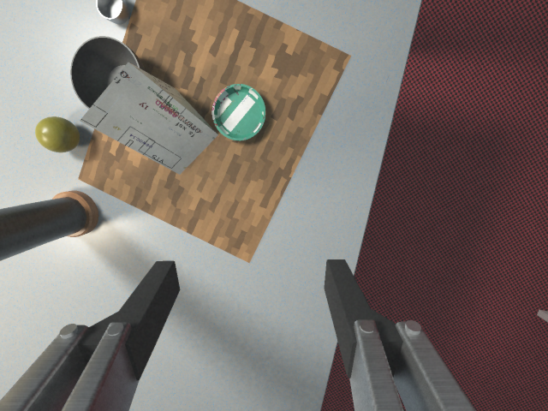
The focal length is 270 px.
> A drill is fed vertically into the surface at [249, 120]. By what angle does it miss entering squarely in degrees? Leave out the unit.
0
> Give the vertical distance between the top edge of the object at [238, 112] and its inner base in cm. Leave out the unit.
1.3
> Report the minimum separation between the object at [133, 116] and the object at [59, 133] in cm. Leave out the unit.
10.0
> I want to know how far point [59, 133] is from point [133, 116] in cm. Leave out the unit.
17.0
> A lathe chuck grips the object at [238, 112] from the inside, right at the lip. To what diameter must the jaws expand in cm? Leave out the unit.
8.5
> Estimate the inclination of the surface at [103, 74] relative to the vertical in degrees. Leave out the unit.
49
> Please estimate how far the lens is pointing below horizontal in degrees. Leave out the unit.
79
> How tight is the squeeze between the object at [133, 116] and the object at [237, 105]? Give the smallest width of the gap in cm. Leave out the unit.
1.0
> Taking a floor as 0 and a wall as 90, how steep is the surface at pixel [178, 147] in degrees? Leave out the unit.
51
